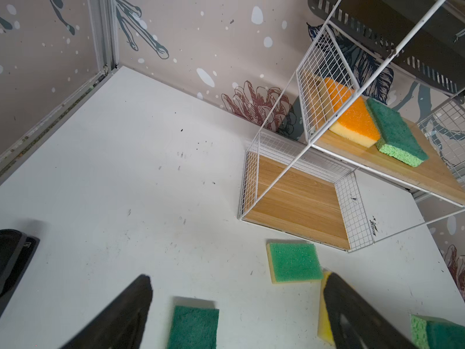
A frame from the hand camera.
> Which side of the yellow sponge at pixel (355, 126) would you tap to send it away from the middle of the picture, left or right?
left
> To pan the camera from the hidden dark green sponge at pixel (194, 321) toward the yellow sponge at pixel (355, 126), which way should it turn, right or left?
right
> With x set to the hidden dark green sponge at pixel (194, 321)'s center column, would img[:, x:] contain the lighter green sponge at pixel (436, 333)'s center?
yes
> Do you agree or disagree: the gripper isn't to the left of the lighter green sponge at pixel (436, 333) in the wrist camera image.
disagree
